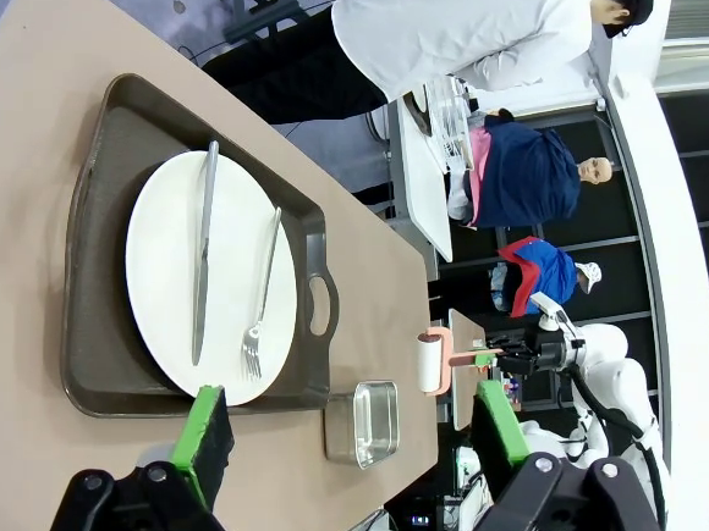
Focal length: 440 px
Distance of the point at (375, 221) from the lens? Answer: 93cm, roughly.
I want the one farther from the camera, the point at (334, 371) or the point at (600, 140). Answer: The point at (600, 140) is further away.
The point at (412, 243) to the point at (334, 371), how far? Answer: About 99cm.
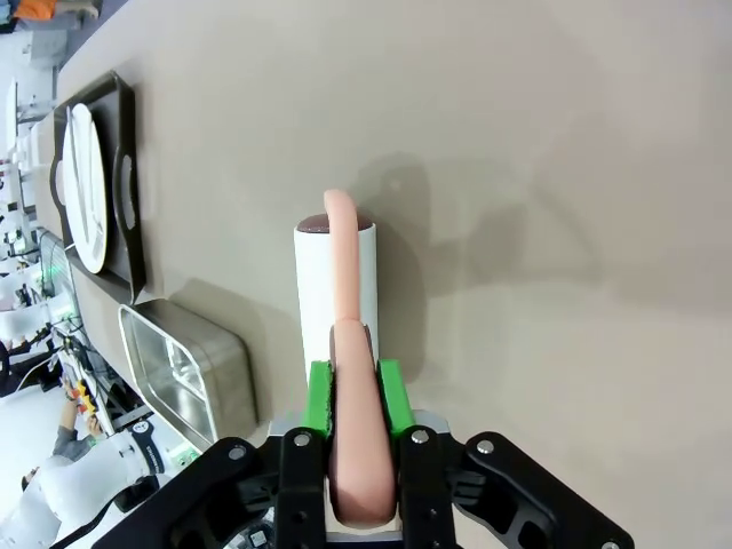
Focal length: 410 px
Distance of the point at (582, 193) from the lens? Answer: 16cm, roughly.
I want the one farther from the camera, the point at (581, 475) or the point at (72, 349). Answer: The point at (72, 349) is further away.
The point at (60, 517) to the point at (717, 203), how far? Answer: About 96cm.
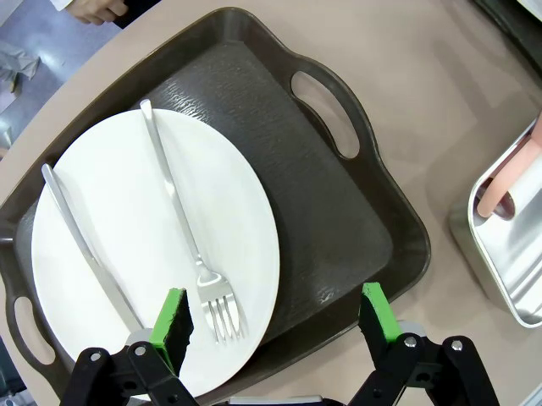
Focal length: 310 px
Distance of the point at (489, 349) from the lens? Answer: 20cm, roughly.
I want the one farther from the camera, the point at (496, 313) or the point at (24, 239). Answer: The point at (24, 239) is further away.
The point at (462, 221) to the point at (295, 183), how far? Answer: About 13cm.
